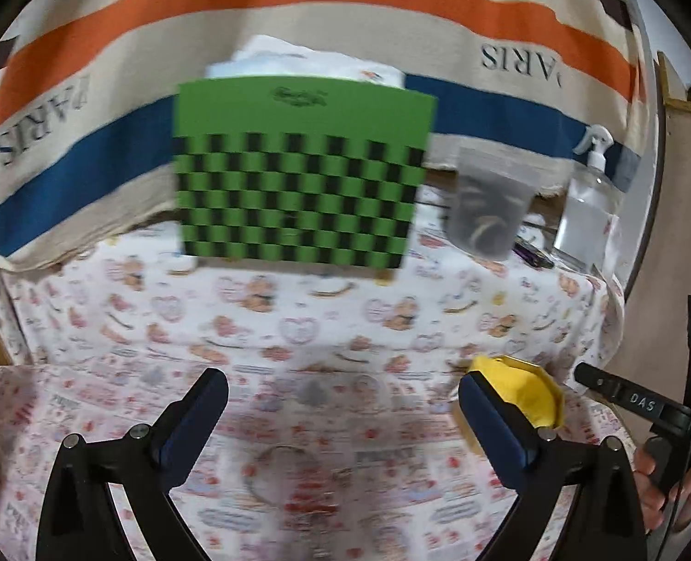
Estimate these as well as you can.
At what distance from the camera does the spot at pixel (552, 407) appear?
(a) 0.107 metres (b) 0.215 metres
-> b
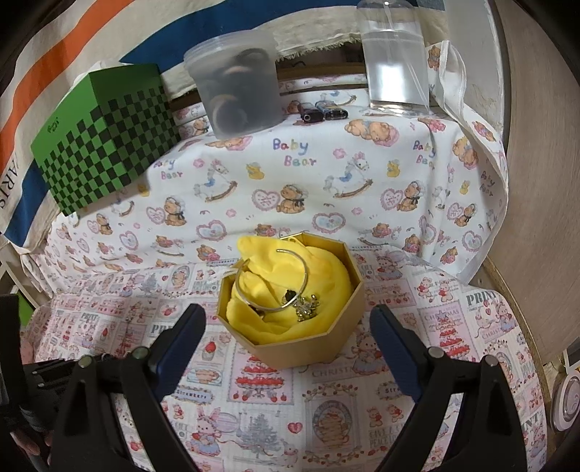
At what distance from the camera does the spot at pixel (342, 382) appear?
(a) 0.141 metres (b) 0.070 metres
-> a
